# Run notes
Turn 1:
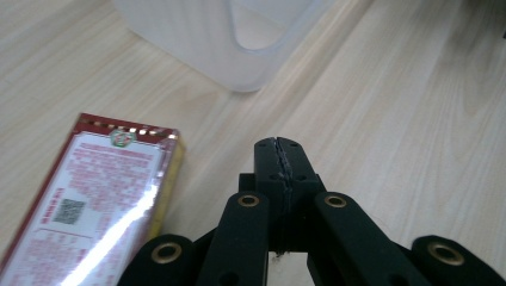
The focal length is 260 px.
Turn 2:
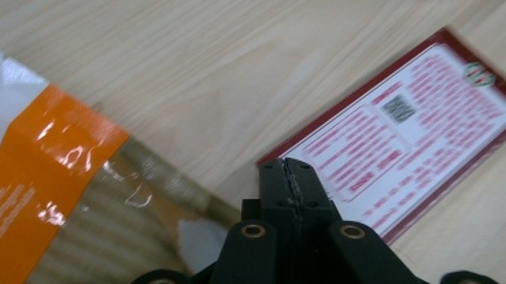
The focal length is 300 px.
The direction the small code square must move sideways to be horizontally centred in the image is left.
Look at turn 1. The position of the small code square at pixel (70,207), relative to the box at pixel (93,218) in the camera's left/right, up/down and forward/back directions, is 11mm left, 5mm up and 1mm forward.
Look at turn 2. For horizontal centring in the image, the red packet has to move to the left.
